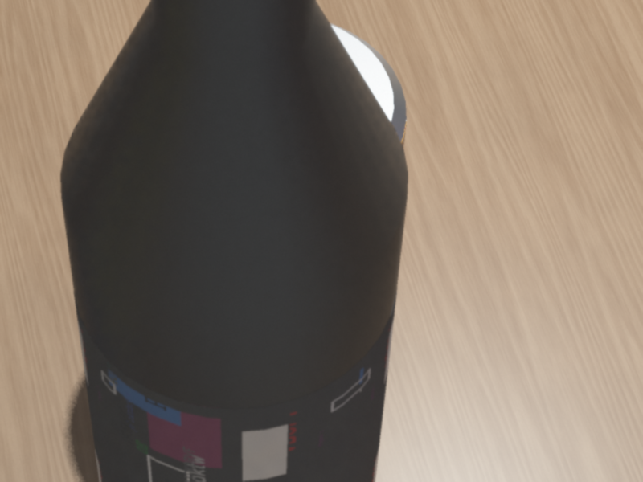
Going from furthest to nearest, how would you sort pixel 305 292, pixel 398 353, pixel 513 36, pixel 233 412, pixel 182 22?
1. pixel 513 36
2. pixel 398 353
3. pixel 233 412
4. pixel 305 292
5. pixel 182 22

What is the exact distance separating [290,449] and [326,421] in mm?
11

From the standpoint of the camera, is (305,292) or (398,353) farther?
(398,353)

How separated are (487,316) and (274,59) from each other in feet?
0.89

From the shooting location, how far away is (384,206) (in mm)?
380

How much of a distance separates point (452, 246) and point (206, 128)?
0.905 feet

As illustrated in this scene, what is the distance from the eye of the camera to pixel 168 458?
0.42 metres

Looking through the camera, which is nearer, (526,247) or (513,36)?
(526,247)

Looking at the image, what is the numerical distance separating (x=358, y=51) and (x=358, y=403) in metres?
0.13

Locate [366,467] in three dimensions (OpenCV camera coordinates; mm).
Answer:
(11, 58, 460)

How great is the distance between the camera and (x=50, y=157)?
2.077ft

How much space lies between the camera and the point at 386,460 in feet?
1.85

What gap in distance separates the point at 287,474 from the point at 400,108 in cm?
12.8

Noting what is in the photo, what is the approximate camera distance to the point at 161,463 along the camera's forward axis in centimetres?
42.6

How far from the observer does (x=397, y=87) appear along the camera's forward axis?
1.686 feet

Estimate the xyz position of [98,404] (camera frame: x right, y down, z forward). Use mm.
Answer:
(-54, 39, 433)

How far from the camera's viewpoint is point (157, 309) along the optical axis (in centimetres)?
37.4

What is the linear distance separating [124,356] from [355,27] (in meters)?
0.30

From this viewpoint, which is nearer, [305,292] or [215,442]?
[305,292]

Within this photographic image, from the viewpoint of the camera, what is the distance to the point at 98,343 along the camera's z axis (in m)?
0.41

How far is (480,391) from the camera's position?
58.1 centimetres

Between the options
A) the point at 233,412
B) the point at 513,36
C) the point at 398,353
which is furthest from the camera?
the point at 513,36

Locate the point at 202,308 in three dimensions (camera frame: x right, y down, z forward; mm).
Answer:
(-25, 14, 369)
